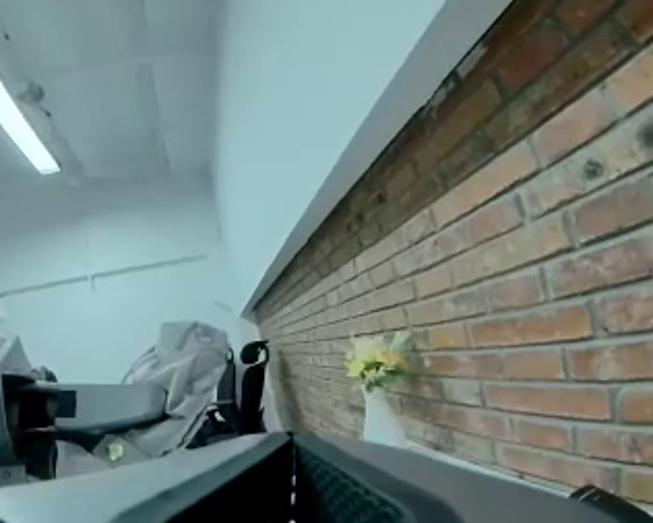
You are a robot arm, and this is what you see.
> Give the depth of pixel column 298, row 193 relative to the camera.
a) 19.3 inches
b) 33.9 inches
b)
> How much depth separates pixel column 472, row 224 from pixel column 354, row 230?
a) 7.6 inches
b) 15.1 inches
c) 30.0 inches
b)
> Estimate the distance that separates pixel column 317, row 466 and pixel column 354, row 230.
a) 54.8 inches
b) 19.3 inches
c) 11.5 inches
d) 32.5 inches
d)
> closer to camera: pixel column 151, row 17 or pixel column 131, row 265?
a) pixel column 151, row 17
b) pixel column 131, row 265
a)
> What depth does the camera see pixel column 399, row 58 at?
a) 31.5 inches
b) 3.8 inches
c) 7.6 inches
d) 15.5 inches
d)
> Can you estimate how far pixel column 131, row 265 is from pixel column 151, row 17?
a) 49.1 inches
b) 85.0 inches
b)
